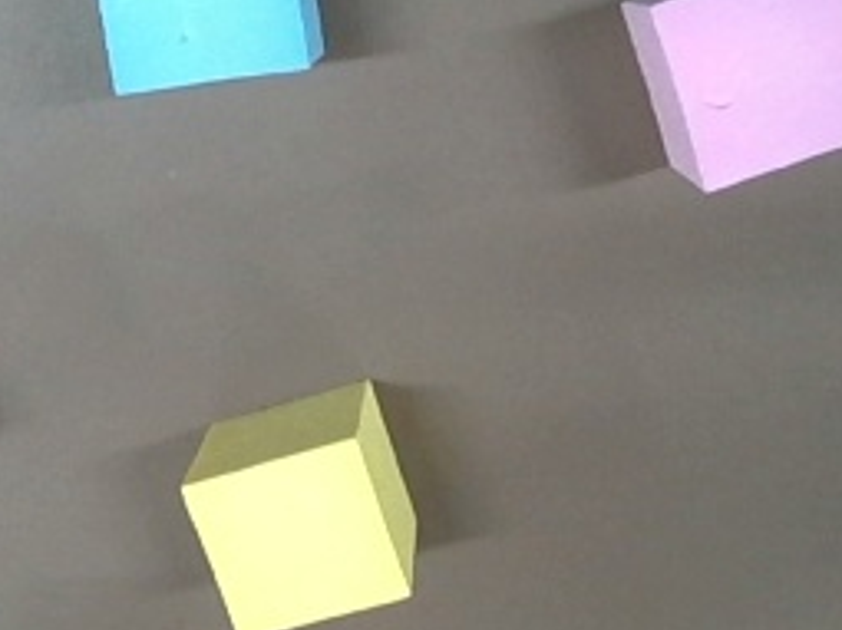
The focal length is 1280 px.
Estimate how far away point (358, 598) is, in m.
0.43
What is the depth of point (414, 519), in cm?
47.7
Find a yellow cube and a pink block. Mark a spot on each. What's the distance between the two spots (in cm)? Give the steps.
Yellow cube: pixel (298, 503), depth ≈ 42.2 cm
Pink block: pixel (761, 54), depth ≈ 37.8 cm
Gap across the image ≈ 19.7 cm
Depth gap = 42.2 - 37.8 = 4.4 cm
Distance = √(gap across the image² + depth gap²) = √(19.7² + 4.4²) = 20.2 cm
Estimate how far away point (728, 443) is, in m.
0.47
